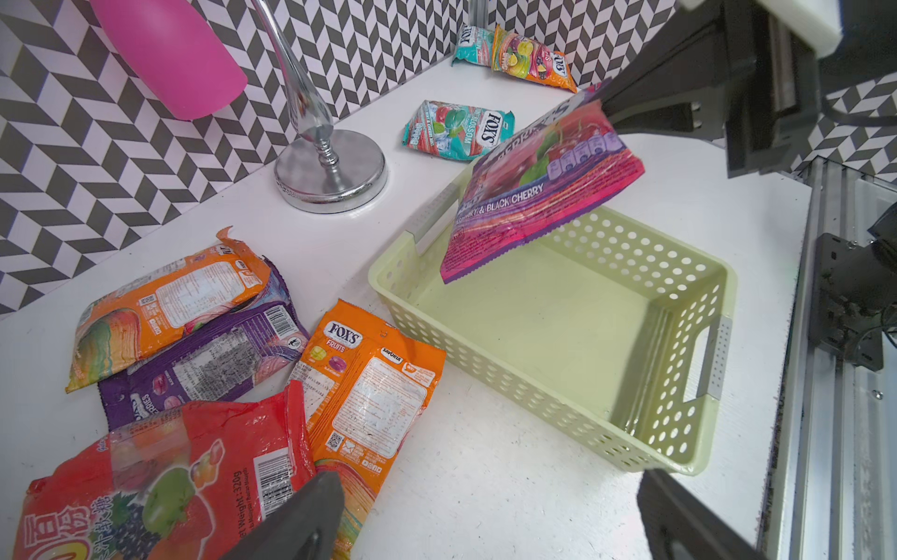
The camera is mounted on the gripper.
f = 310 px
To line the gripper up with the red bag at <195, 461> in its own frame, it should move 19.7cm to the left and 10.7cm down.
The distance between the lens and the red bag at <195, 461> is 22.0cm.
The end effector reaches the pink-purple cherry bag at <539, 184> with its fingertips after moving 4.3cm to the right, 5.8cm up and 14.9cm forward.
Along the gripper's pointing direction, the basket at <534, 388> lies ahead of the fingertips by 12.7cm.
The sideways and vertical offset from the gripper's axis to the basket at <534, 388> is 4.8cm to the right and 8.1cm down.
